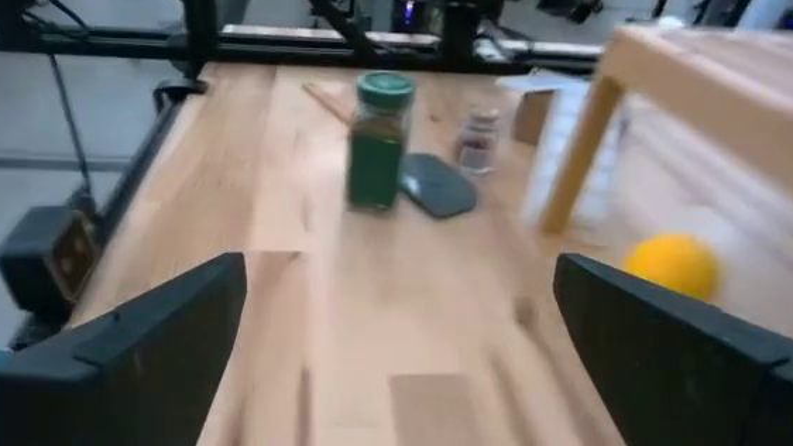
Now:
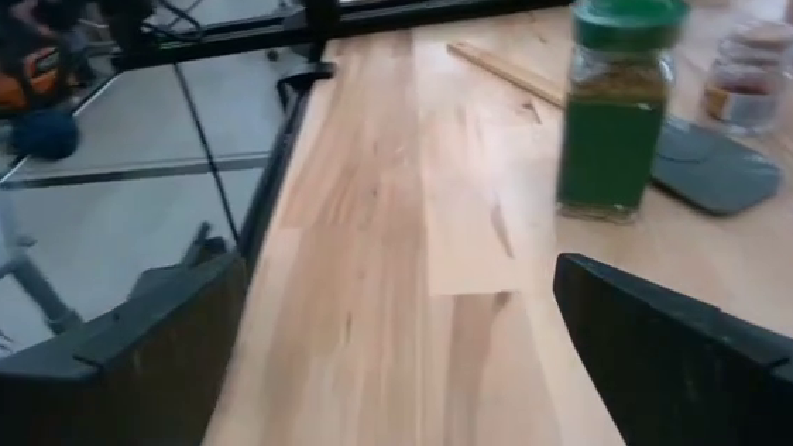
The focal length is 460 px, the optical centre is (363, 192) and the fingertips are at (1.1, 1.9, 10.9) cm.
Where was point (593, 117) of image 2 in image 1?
[364, 144]
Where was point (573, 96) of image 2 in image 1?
[353, 130]
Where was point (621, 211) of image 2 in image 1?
[381, 208]
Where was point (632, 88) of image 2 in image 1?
[384, 129]
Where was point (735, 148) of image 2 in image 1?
[458, 180]
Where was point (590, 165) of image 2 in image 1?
[363, 176]
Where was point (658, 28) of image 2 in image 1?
[400, 97]
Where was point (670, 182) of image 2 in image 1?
[419, 197]
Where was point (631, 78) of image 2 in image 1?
[384, 123]
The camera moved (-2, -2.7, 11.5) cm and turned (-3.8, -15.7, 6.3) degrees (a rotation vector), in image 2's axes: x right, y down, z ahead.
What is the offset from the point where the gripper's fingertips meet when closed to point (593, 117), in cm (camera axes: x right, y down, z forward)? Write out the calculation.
In image 1: (364, 144)
Lens distortion: small
Corrected for the turn = (364, 144) rotated by (3.8, 15.7, -6.3) degrees = (486, 103)
Shift in x = 486 - 593 = -107 px
Pixels from centre = 486 - 363 = 123 px
Depth = (focal length * move right - pixels from centre * move ahead) / shift = (460 * (-2) - 123 * 11.5) / (-107) = (-920 - 1414.5) / (-107) = -2334.5 / (-107) = 21.8 cm
Right of the camera = (x - centre x) * depth / focal length = (593 - 363) * 21.8 / 460 = 10.9 cm
Down from the camera = (y - centre y) * depth / focal length = (117 - 192) * 21.8 / 460 = -3.6 cm
From the fingertips = (right, down, depth) - fingertips = (10.9, -3.6, 21.8) - (1.1, 1.9, 10.9) = (9.8, -5.5, 10.9) cm
Would the fingertips close on that exact spot? no
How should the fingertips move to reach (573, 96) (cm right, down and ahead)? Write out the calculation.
In image 1: (353, 130)
Lens distortion: small
Corrected for the turn = (353, 130) rotated by (3.8, 15.7, -6.3) degrees = (473, 90)
Shift in x = 473 - 573 = -100 px
Pixels from centre = 473 - 363 = 110 px
Depth = (focal length * move right - pixels from centre * move ahead) / shift = (460 * (-2) - 110 * 11.5) / (-100) = (-920 - 1265) / (-100) = -2185 / (-100) = 21.9 cm
Right of the camera: about 10.1 cm
Down from the camera: about -4.6 cm
From the fingertips = (right, down, depth) - fingertips = (10.1, -4.6, 21.9) - (1.1, 1.9, 10.9) = (9.0, -6.5, 11.0) cm
Would the fingertips close on that exact spot? no
